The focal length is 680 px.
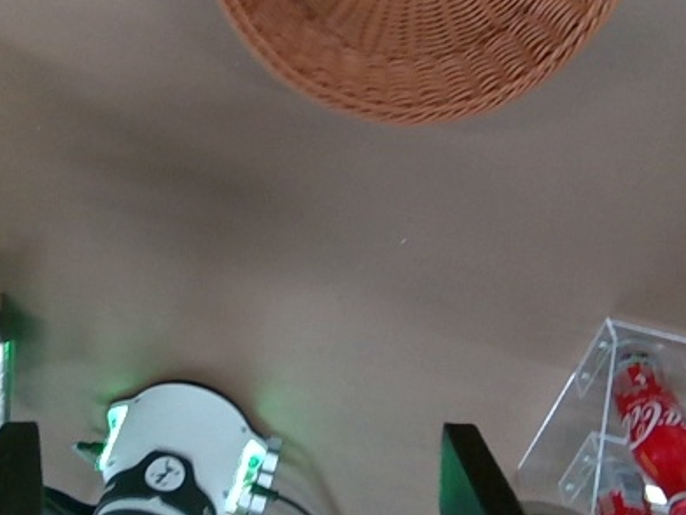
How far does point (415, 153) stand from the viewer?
0.581 meters

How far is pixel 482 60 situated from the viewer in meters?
0.509

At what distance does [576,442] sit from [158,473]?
1.379ft

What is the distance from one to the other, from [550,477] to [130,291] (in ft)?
1.593

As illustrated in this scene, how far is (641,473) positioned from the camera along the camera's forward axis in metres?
0.599

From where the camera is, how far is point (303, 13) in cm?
51.1

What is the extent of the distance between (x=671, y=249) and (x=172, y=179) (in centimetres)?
44.8

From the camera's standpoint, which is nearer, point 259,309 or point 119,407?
point 259,309

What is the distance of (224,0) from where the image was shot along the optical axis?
467mm

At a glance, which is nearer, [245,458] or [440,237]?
[440,237]

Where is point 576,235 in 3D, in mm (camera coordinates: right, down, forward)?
(204, -20, 611)

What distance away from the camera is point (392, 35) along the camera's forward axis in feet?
1.696

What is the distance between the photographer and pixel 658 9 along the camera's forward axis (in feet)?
1.646

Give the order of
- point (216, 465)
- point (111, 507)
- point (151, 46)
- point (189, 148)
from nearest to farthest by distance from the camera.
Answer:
point (151, 46), point (189, 148), point (111, 507), point (216, 465)

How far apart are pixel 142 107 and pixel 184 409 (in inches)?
12.74

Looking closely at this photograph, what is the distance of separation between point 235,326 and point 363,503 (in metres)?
0.295

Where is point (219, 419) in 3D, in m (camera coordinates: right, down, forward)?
(-0.133, 0.173, 0.731)

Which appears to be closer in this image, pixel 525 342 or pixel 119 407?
pixel 525 342

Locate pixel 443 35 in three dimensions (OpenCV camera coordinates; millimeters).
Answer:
(76, -169, 515)

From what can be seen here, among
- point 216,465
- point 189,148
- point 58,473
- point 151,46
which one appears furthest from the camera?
point 58,473

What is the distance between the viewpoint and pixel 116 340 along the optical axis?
0.731 metres

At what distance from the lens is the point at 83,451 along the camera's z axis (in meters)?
0.787

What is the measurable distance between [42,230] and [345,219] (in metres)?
0.304
